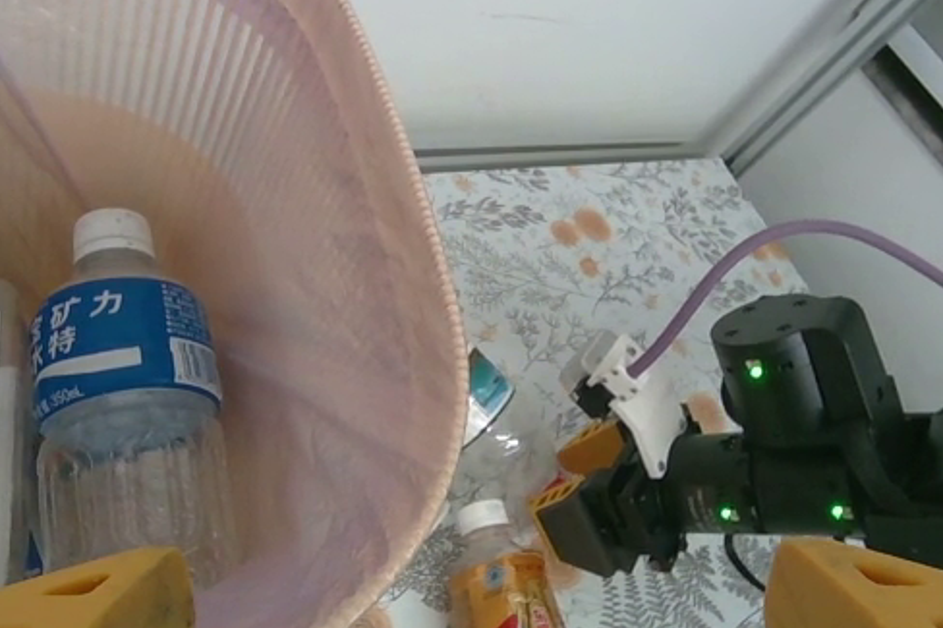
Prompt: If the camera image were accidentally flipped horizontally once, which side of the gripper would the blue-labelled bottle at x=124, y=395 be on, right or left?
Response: Right

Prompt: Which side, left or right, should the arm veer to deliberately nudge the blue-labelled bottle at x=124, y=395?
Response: Left

